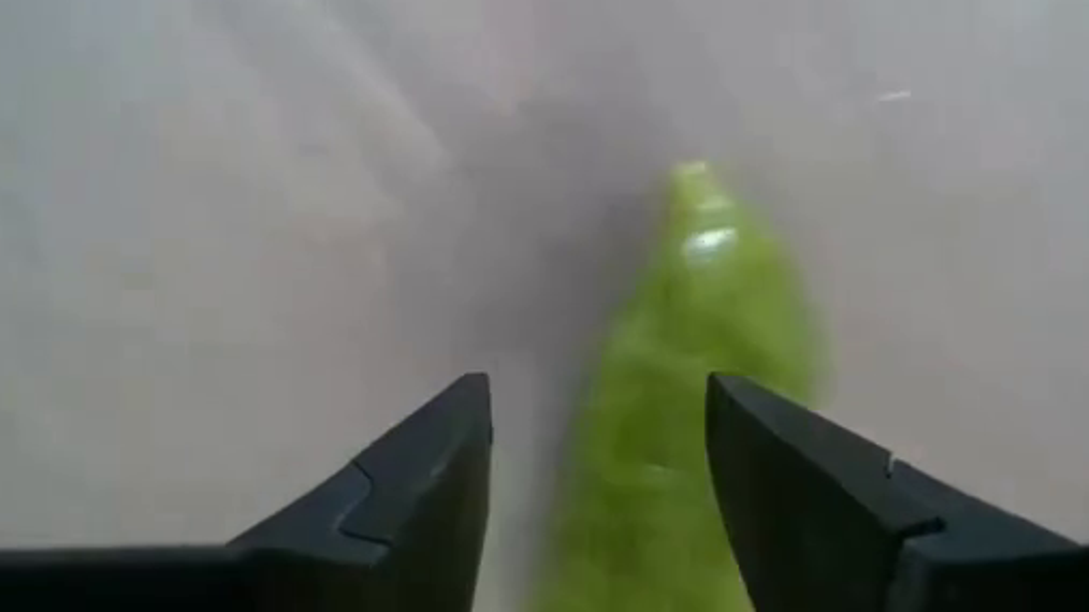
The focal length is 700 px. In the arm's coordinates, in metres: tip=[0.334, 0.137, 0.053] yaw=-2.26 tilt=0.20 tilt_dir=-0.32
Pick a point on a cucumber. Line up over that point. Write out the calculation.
Cucumber: pixel (673, 421)
Where the gripper would land: (605, 315)
Error right in the image ≈ 0.016 m
Error up in the image ≈ -0.022 m
Image right, in the arm's axes = (cos(yaw), sin(yaw)) = (cos(-2.26), sin(-2.26)) = (-0.636, -0.772)
Image up, in the arm's axes = (-sin(yaw), cos(yaw)) = (0.772, -0.636)
Move = error right · image right + error up · image up = 0.016 · (-0.636, -0.772) + (-0.022) · (0.772, -0.636) = (-0.027, 0.002) m
Goal = tip + move = (0.334, 0.137) + (-0.027, 0.002) = (0.307, 0.139) m
Length of the move = √((-0.027)² + 0.002²) = 0.027 m
Lined up before the move (within 0.02 m)? 0.027 ≥ 0.02, so no
